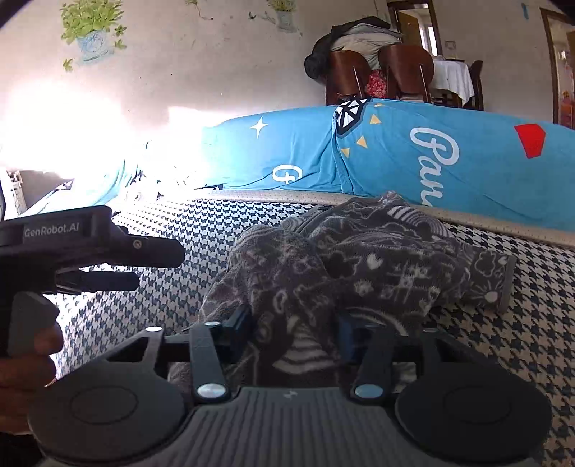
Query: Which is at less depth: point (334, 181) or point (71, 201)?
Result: point (334, 181)
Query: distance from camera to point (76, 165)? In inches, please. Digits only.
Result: 33.5
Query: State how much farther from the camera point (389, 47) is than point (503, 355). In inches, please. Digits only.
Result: 40.1
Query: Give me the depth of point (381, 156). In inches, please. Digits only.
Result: 16.4
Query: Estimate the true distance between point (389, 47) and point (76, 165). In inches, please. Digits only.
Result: 70.4
